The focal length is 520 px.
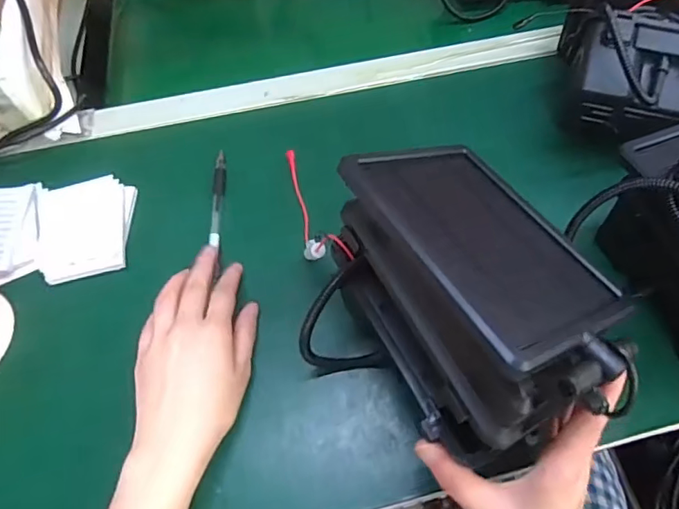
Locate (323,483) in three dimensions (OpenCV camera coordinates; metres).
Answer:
(-0.009, 0.161, 0.393)

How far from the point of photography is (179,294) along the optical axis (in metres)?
0.428

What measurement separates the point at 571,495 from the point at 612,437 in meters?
0.122

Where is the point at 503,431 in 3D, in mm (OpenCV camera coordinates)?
(87, 91, 277)

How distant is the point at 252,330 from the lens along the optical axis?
16.97 inches

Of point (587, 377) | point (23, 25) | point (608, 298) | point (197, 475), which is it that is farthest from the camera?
point (23, 25)

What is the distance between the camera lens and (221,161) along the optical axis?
52.2cm

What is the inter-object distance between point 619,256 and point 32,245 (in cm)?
51.6

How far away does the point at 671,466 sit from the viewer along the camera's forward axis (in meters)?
0.575

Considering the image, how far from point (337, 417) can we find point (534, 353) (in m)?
0.204

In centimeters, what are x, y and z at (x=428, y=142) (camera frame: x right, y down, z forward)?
(10.2, -12.9, 56.8)

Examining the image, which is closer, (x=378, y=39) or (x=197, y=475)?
(x=197, y=475)

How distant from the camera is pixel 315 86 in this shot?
0.566 m

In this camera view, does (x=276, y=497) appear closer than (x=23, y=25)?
Yes

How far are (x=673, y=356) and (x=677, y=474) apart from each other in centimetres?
24.9

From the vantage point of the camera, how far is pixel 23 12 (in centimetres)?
49.7

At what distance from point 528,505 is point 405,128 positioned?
1.260 ft

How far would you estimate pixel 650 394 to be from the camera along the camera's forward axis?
0.403m

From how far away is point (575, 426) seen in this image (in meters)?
0.310

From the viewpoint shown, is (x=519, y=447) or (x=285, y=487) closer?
(x=519, y=447)

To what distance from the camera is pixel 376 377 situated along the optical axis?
422 millimetres

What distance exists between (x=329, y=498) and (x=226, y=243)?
0.747ft

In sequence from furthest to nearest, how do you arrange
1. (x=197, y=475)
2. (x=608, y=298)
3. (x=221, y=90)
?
(x=221, y=90), (x=197, y=475), (x=608, y=298)
